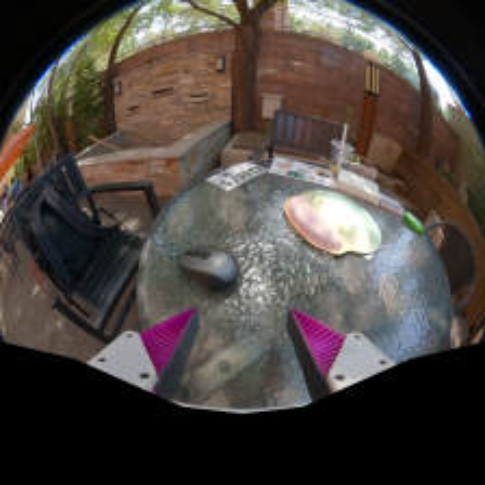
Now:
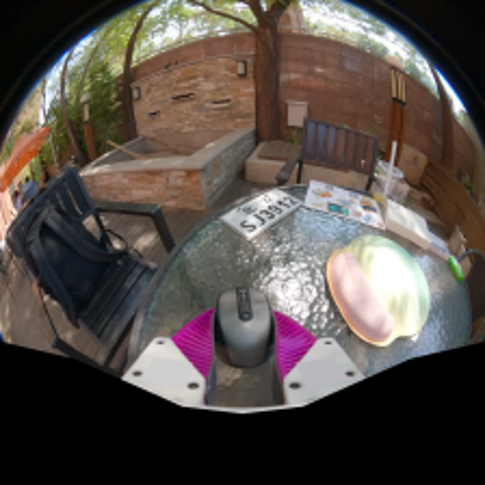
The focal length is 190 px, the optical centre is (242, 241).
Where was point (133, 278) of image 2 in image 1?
[124, 248]
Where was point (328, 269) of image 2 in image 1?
[285, 206]
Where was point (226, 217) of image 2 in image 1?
[208, 179]
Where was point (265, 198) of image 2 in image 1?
[237, 167]
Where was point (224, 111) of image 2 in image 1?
[201, 104]
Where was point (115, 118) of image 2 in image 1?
[97, 113]
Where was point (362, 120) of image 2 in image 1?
[335, 112]
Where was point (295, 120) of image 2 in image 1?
[269, 112]
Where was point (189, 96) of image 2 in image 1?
[168, 90]
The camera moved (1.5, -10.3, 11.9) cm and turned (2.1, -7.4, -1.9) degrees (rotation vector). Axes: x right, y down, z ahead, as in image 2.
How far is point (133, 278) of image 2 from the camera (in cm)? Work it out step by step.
In image 1: (124, 248)
Lens distortion: too large to triangulate
Depth by eye ~ 63.9 cm
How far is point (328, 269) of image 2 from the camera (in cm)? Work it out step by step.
In image 1: (285, 206)
Lens distortion: too large to triangulate
Depth by eye ~ 27.3 cm
